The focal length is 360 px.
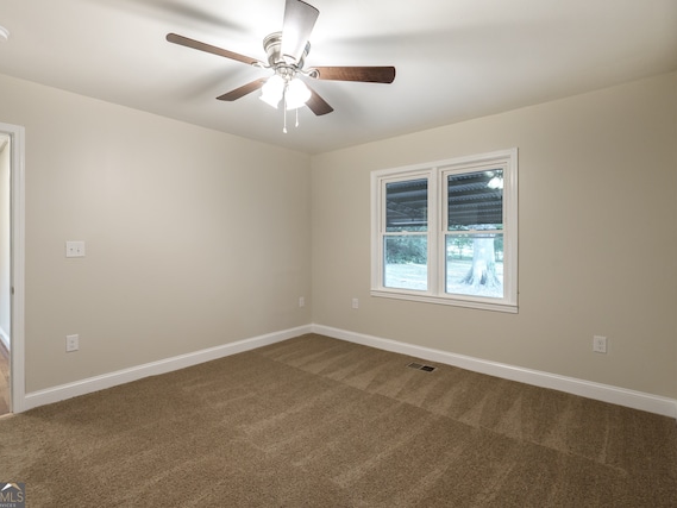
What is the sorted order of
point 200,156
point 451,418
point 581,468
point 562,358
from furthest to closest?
point 200,156 > point 562,358 > point 451,418 > point 581,468

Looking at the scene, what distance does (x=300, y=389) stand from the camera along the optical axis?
3123 mm

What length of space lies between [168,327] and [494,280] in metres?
3.28

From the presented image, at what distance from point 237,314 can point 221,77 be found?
2.54 metres

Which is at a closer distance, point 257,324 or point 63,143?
point 63,143

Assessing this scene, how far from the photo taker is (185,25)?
6.57 ft

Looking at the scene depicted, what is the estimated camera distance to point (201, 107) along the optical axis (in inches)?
125

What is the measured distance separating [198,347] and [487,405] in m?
2.83

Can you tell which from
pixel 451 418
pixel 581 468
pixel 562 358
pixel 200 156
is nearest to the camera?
pixel 581 468

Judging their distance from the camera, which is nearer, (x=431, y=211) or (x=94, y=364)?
(x=94, y=364)

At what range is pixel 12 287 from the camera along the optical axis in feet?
8.62

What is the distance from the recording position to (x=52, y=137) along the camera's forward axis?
2.76 metres

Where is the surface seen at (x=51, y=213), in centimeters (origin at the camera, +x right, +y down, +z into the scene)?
(-229, -32, 278)

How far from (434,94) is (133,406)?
346 centimetres

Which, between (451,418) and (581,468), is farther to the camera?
(451,418)

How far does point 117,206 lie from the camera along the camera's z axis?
10.3 feet

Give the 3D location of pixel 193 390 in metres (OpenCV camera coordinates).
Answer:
(-1.27, 1.19, 3.06)

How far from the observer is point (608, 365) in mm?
2909

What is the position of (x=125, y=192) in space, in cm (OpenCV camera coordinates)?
(-194, -56, 318)

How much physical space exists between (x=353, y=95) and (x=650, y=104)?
221 centimetres

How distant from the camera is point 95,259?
3020 mm

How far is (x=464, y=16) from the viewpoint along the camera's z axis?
76.1 inches

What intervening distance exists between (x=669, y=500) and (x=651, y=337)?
1318mm
